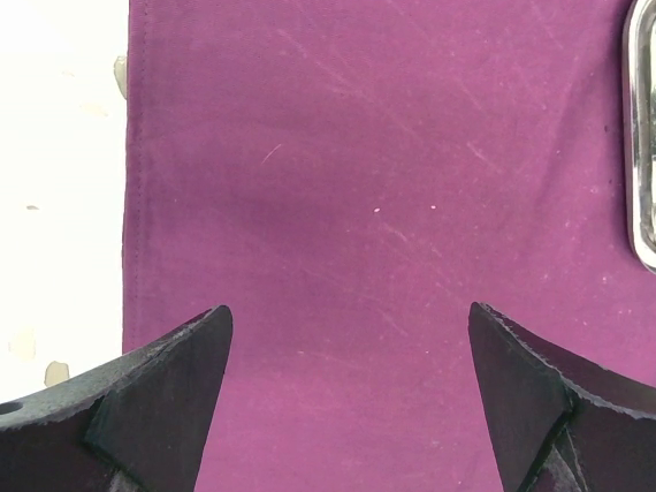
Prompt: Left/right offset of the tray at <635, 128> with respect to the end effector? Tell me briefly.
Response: Maybe 14.1 cm to the right.

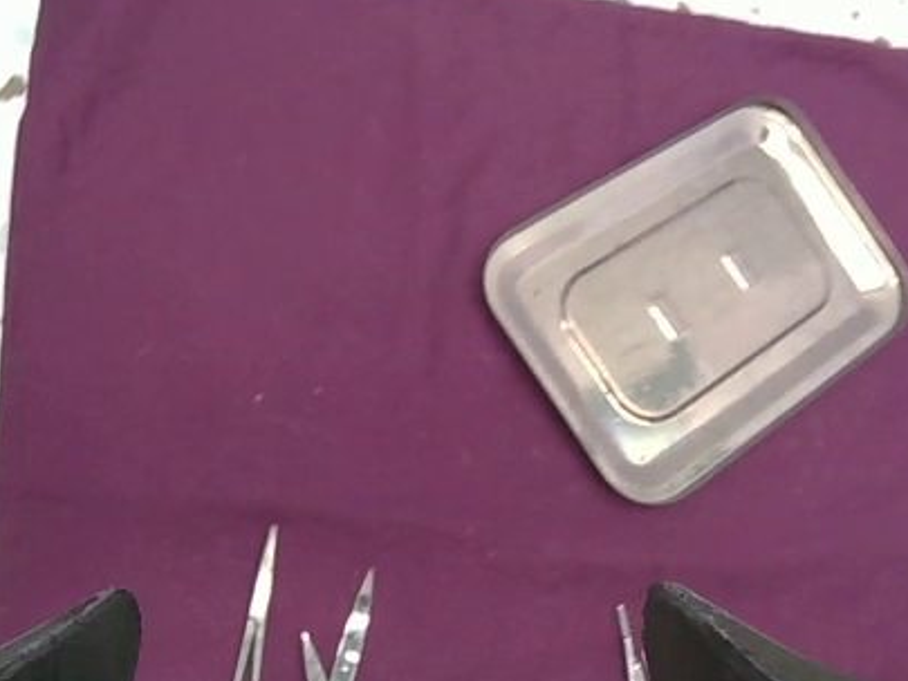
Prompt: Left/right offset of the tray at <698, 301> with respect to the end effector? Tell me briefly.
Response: Maybe 15.5 cm to the right.

